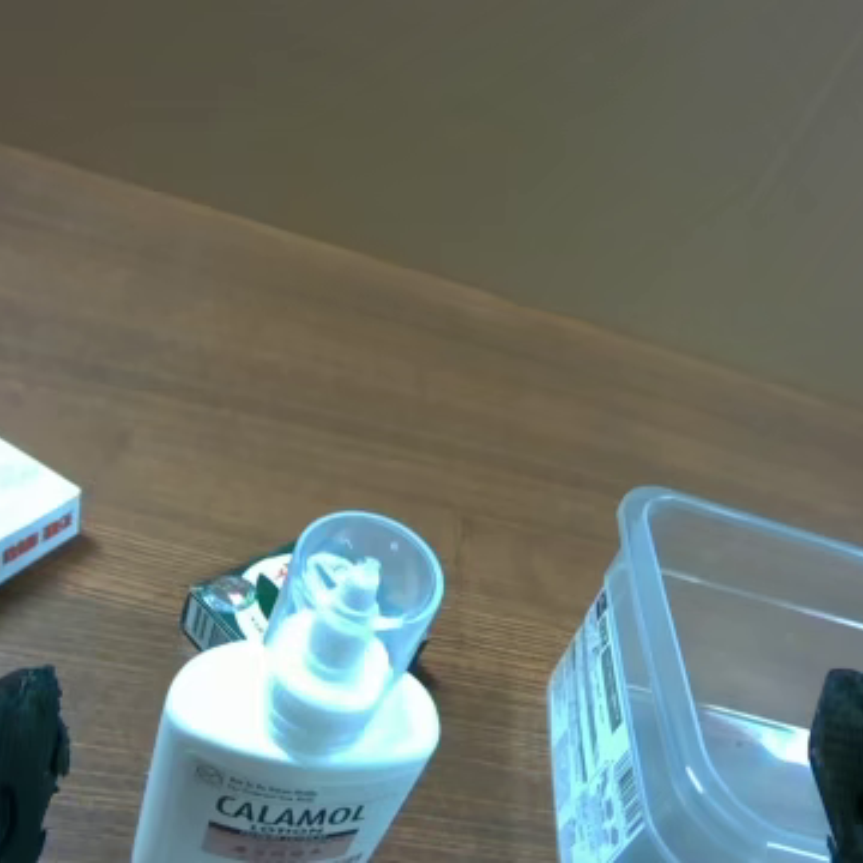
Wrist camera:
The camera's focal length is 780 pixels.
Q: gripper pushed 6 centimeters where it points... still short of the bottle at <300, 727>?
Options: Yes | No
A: No
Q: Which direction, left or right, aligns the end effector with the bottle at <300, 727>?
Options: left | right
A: left
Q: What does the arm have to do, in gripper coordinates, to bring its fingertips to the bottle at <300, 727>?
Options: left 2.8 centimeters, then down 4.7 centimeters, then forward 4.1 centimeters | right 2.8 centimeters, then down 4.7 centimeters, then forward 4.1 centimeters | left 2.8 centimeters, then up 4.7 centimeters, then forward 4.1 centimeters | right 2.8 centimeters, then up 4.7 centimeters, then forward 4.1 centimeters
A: left 2.8 centimeters, then down 4.7 centimeters, then forward 4.1 centimeters
